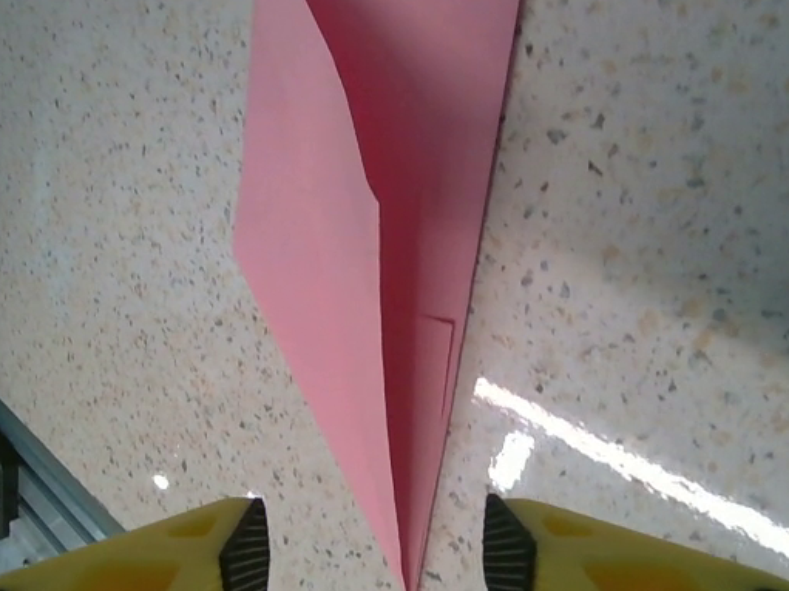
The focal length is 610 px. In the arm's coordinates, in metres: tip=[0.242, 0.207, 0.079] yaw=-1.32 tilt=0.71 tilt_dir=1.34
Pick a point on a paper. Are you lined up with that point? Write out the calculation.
Paper: at (382, 43)
Where the gripper would land, going straight down: (554, 406)
Offset right in the image ≈ -0.050 m
Offset up in the image ≈ 0.093 m
Image right, in the arm's axes = (cos(yaw), sin(yaw)) = (cos(-1.32), sin(-1.32)) = (0.248, -0.969)
Image up, in the arm's axes = (-sin(yaw), cos(yaw)) = (0.969, 0.248)
Move = offset right * image right + offset up * image up = -0.050 * (0.248, -0.969) + 0.093 * (0.969, 0.248) = (0.078, 0.072) m
New position = tip + move = (0.242, 0.207) + (0.078, 0.072) = (0.320, 0.279) m
Length of the move = sqrt(0.078^2 + 0.072^2) = 0.106 m
Lined up (within 0.02 m)? 0.106 >= 0.02, so no
